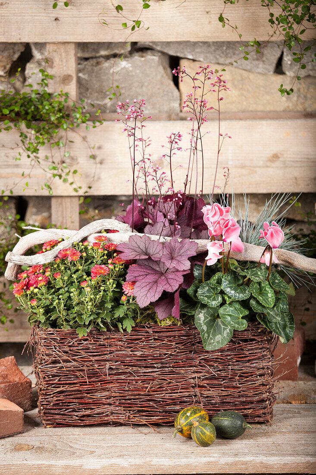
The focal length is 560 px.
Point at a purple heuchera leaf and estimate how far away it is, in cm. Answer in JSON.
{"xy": [152, 280], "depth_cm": 89.1}
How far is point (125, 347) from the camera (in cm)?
93.5
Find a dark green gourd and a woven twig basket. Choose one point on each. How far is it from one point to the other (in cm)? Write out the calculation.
Dark green gourd: pixel (229, 424), depth ≈ 90.2 cm
Woven twig basket: pixel (151, 375), depth ≈ 94.0 cm
Difference in the image plane ≈ 14.5 cm
Depth difference = 94.0 − 90.2 = 3.8 cm
Distance = √(difference in the image plane² + depth difference²) = √(14.5² + 3.8²) = 15.0 cm
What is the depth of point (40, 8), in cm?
127.4
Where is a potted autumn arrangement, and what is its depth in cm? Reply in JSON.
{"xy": [154, 296], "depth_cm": 86.9}
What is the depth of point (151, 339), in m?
0.931
